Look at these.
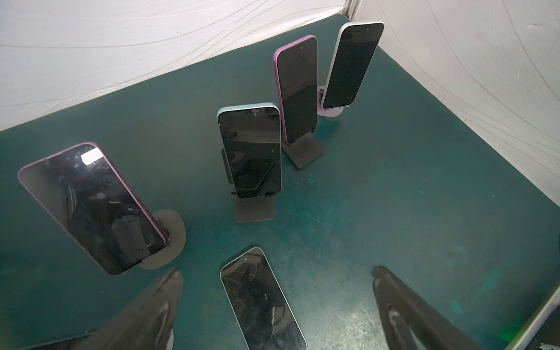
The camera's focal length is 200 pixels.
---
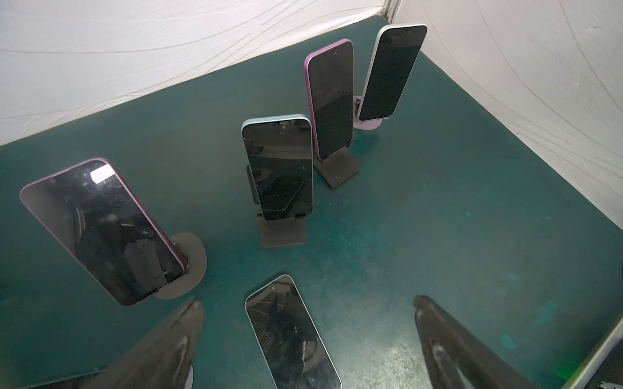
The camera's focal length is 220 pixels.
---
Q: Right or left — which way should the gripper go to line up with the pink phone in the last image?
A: left
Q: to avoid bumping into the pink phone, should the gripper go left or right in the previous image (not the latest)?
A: right
